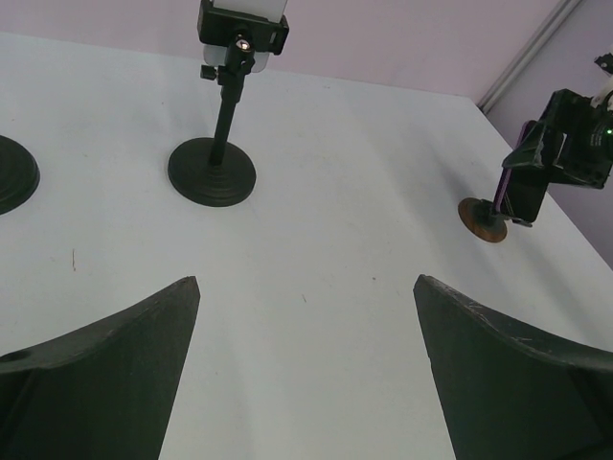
Is pixel <37, 99> farther from the camera than pixel <79, 246>, or is it the other way around? Answer in a sentence. It would be pixel <37, 99>.
is pixel <103, 338> further away than 20 centimeters from cam nope
As seen in the photo, which lies farther from the camera: pixel <537, 392> or pixel <159, 283>? Tell me briefly. Farther: pixel <159, 283>
